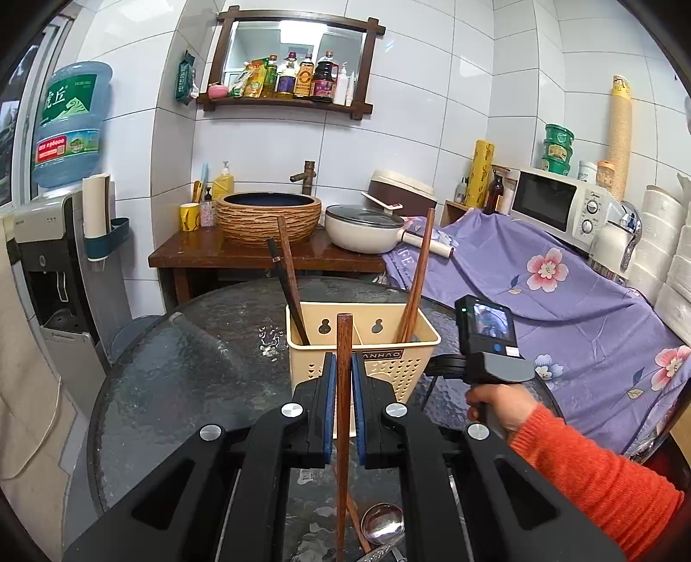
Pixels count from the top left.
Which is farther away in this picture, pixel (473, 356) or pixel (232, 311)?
pixel (232, 311)
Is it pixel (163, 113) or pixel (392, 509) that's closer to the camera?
pixel (392, 509)
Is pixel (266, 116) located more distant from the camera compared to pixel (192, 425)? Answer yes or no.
Yes.
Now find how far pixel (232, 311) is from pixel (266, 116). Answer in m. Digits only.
0.925
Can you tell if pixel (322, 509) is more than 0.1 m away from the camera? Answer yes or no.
Yes.
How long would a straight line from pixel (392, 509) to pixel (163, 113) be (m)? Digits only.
1.101
